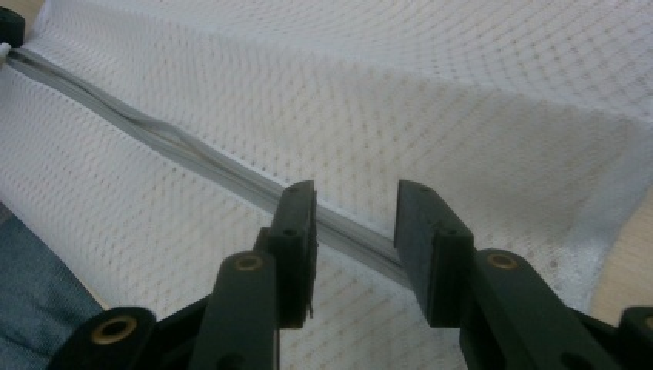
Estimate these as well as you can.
[INFO] the spot at column 458, row 279 depth estimate: 0.07 m
[INFO] depth order the spot at column 290, row 100 vs the spot at column 416, row 117 - farther: The spot at column 290, row 100
[INFO] the spot at column 77, row 173 depth: 0.21 m
[INFO] the spot at column 276, row 91 z-depth: 0.18 m
[INFO] 3D distance between the spot at column 77, row 173 and the spot at column 458, row 279: 0.24 m
